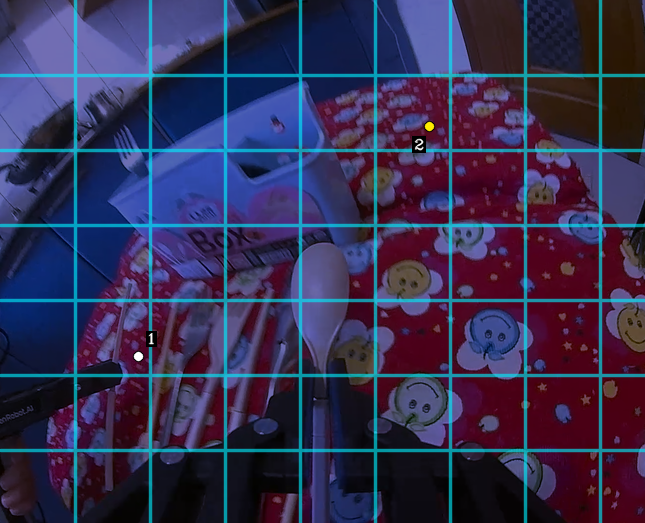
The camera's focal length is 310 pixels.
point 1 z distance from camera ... 23.8 cm
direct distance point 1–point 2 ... 36.8 cm
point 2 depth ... 28.0 cm
